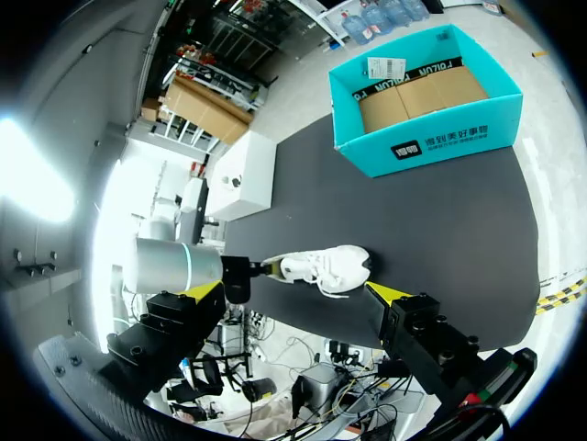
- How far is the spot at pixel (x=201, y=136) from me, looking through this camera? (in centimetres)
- I'd estimate 456 centimetres.
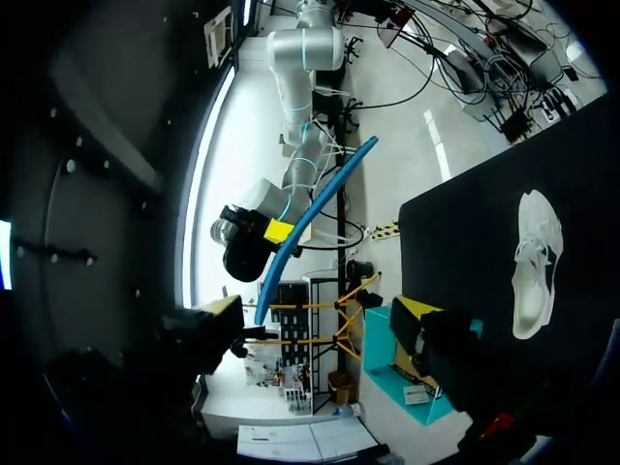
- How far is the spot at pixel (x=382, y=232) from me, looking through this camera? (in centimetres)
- I'd estimate 229 centimetres.
